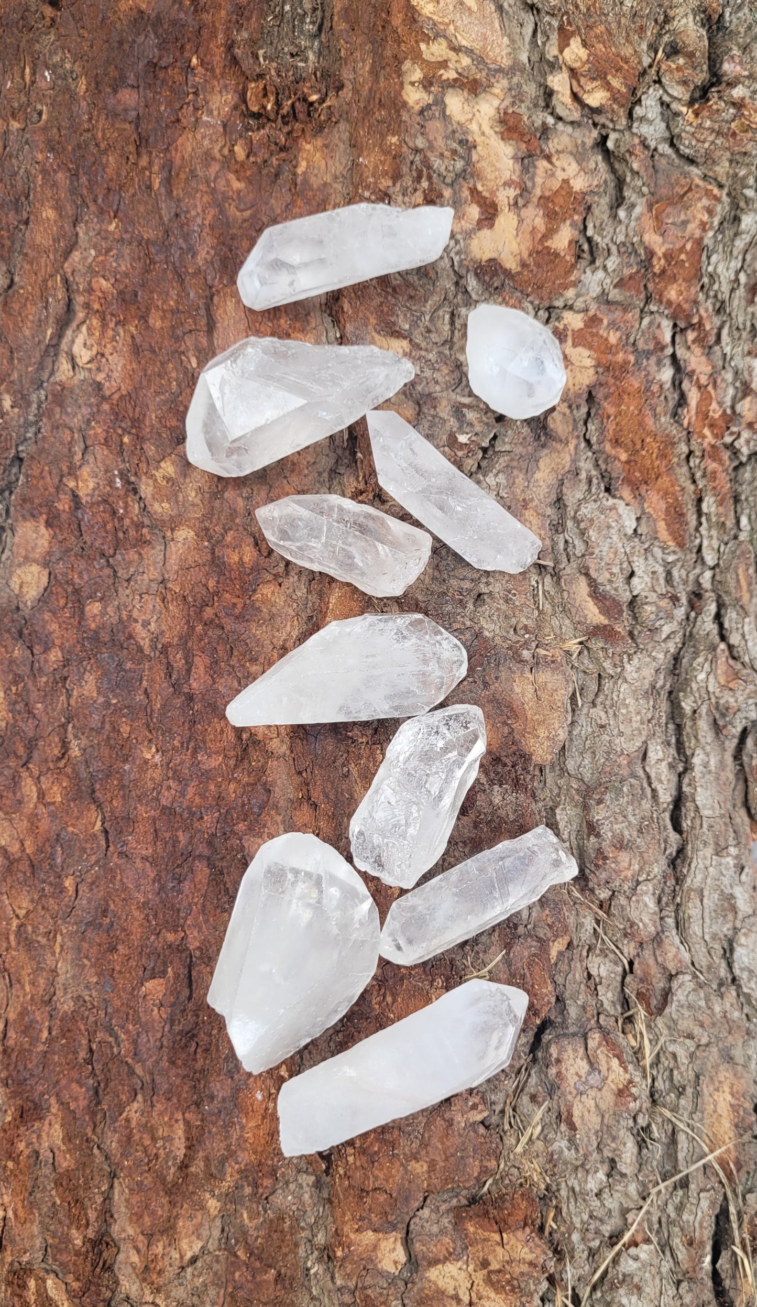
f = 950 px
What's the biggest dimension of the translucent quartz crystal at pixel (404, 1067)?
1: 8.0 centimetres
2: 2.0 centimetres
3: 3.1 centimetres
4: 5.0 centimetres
4
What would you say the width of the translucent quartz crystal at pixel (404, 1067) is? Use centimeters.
1.6 centimetres.
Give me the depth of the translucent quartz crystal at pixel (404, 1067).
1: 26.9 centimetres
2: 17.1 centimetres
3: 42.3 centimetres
2
